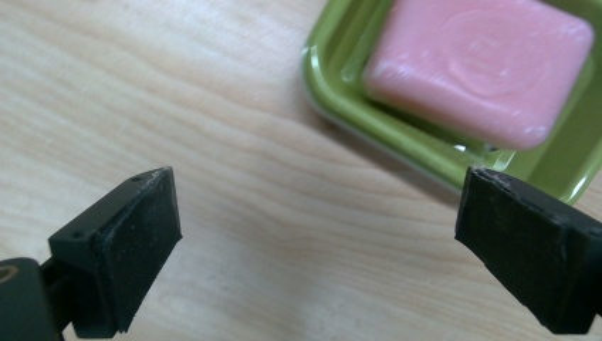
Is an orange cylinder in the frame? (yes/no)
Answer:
No
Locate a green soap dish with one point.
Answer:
[327, 93]
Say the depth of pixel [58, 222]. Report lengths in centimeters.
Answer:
15.6 centimeters
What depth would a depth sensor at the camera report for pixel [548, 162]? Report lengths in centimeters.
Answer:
14.0 centimeters
